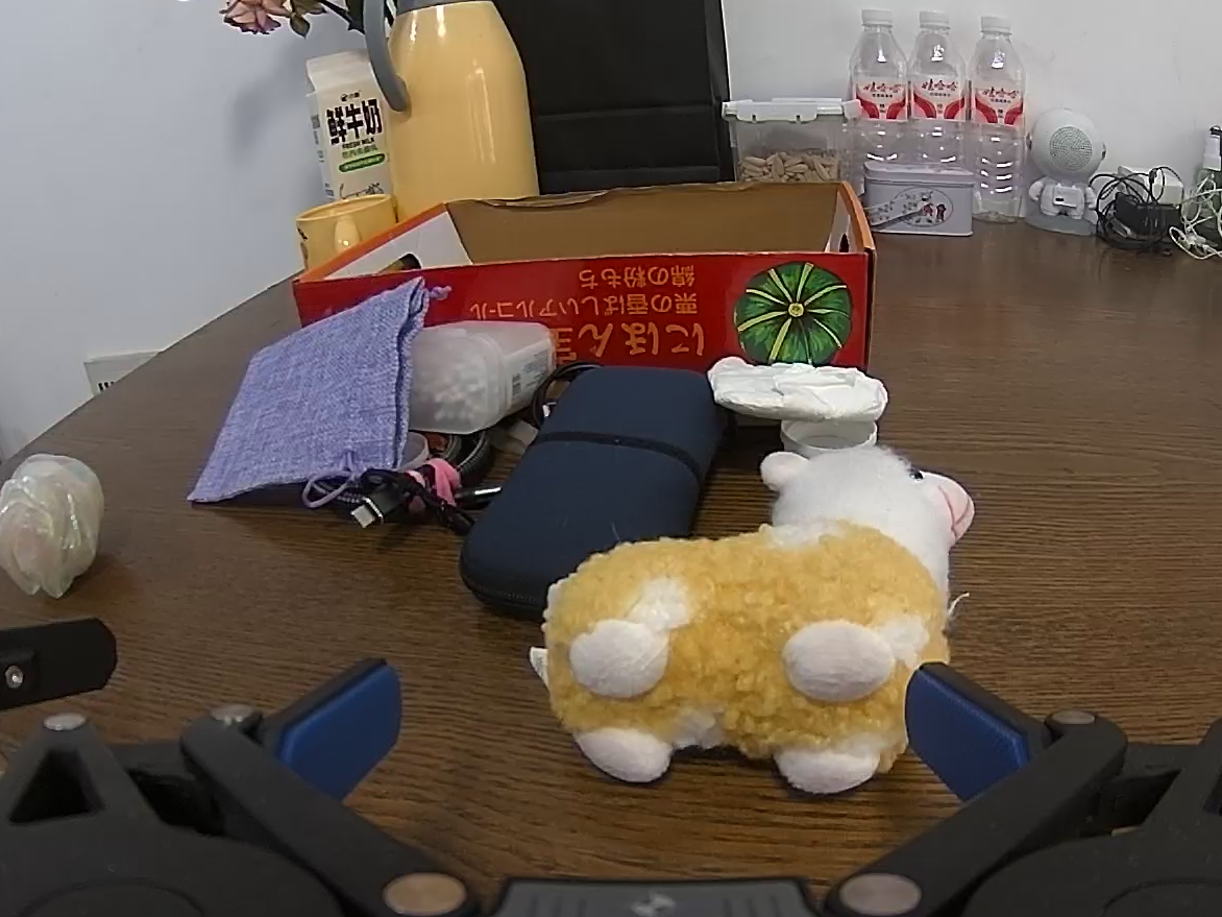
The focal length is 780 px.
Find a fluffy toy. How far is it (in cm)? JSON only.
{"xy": [779, 642], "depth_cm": 16.9}
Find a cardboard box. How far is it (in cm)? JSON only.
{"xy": [692, 274], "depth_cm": 37.7}
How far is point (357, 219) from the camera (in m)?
0.632
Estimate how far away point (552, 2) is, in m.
0.679
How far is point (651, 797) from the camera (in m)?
0.191
